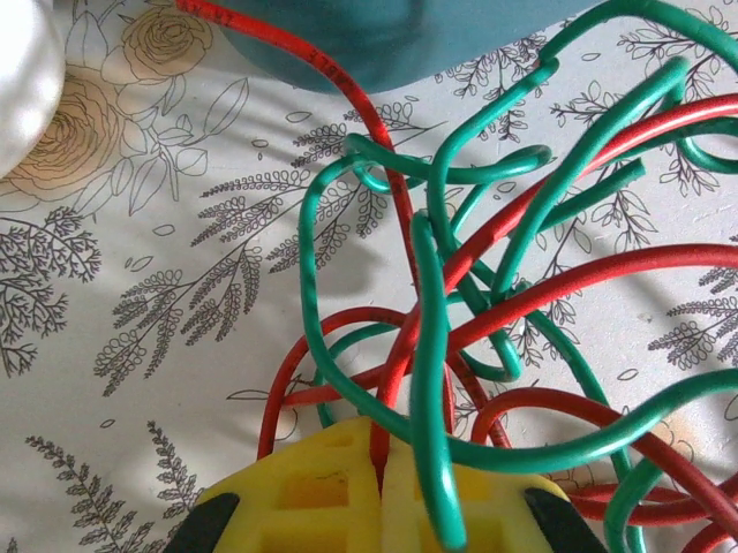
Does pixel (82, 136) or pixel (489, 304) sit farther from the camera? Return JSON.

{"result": "pixel (82, 136)"}

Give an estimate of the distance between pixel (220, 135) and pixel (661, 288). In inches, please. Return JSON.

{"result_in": 4.8}

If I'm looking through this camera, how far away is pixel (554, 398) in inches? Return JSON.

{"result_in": 2.9}

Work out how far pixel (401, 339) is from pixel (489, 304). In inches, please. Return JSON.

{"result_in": 0.7}

